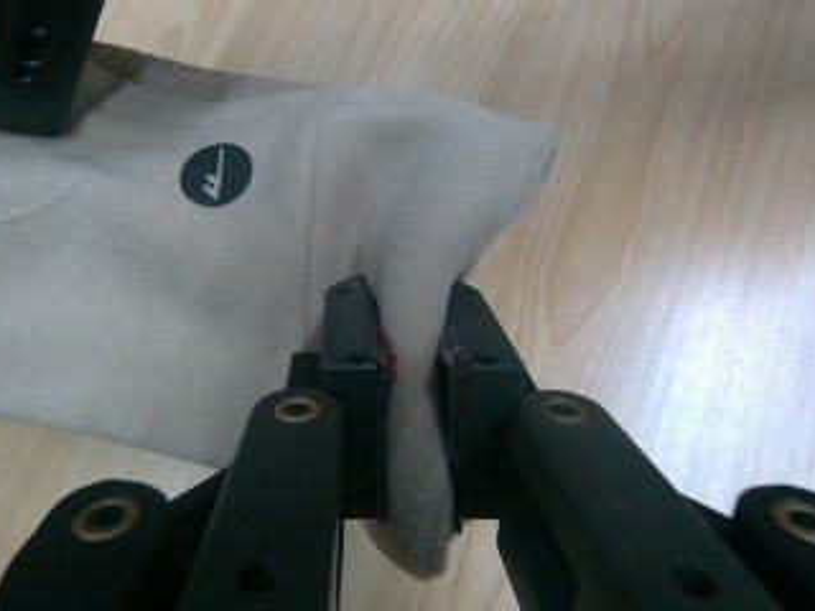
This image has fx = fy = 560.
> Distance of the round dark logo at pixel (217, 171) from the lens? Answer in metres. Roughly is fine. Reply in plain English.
From the lens, the round dark logo at pixel (217, 171) is about 0.12 metres away.
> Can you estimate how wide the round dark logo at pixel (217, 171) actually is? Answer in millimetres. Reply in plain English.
To fit around the round dark logo at pixel (217, 171), the fingers should spread 15 millimetres.
